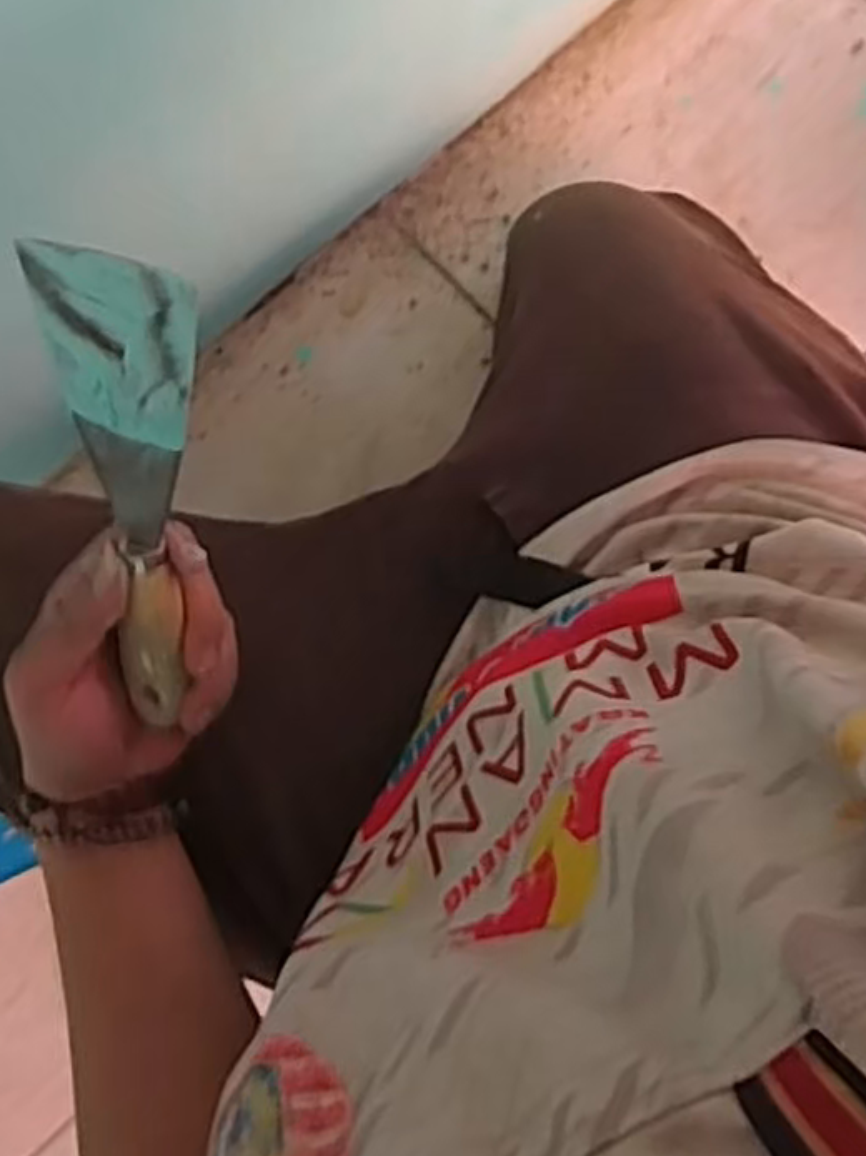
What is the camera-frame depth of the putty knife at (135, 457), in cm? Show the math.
Edge pixels: (52, 239), (175, 723)
Physical size across the view ≈ 17.9 cm
Apparent size = √((175 − 52)² + (723 − 239)²) = 499 px
Focal length ≈ 1110 px
Distance = focal length × physical size ÷ apparent size = 1110 × 17.9 ÷ 499 = 39.8 cm
